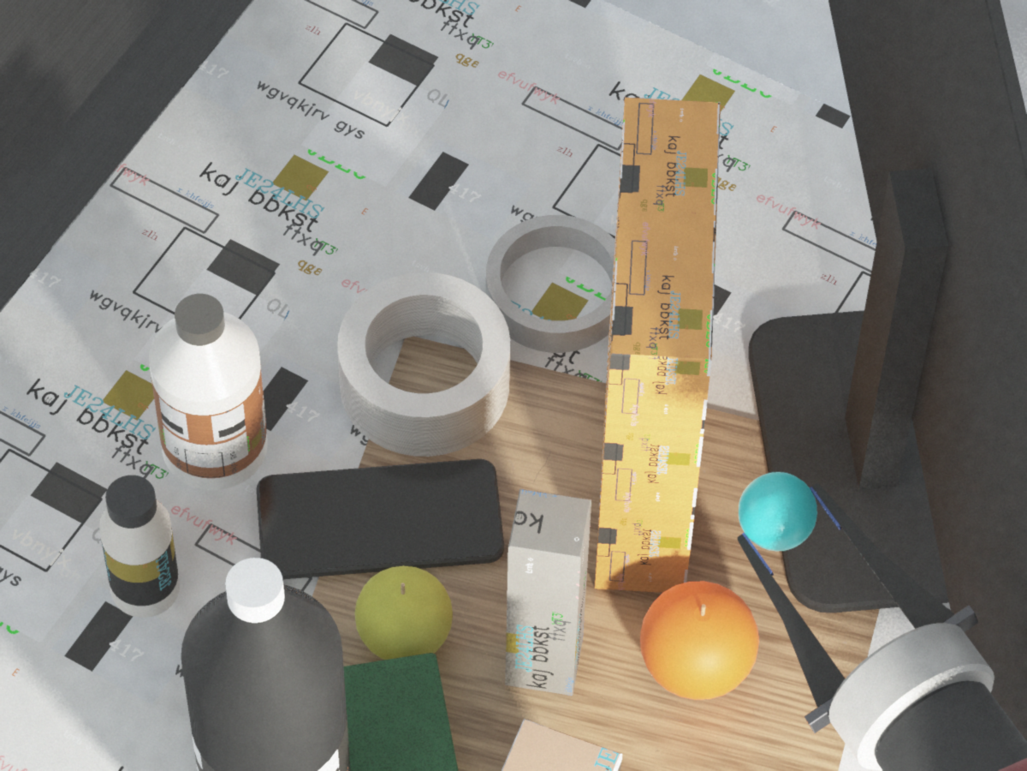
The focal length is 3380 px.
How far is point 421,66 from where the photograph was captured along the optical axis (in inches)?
92.70

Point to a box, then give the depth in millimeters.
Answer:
(658, 343), 1905 millimeters

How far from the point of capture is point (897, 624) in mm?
2122

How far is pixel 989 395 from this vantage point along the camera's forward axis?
186.2cm

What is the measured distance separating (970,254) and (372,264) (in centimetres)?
51.9

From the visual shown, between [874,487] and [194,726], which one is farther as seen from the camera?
[874,487]

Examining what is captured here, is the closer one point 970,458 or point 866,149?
point 970,458

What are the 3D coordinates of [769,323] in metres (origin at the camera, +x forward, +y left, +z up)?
(2.228, -0.169, 0.041)

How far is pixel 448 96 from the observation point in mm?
2341

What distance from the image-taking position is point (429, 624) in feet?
6.767

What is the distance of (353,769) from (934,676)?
0.434 m

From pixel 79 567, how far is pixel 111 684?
0.284 feet

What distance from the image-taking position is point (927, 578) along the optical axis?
6.975ft

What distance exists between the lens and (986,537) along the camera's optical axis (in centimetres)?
190.3

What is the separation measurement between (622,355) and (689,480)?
0.139 m

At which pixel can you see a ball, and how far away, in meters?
[777,511], 1.810 meters

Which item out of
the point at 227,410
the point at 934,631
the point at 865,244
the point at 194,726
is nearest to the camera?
the point at 934,631

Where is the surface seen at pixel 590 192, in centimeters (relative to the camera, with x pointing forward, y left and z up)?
(229.9, -5.3, 13.1)

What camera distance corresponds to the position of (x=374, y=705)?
2.039m
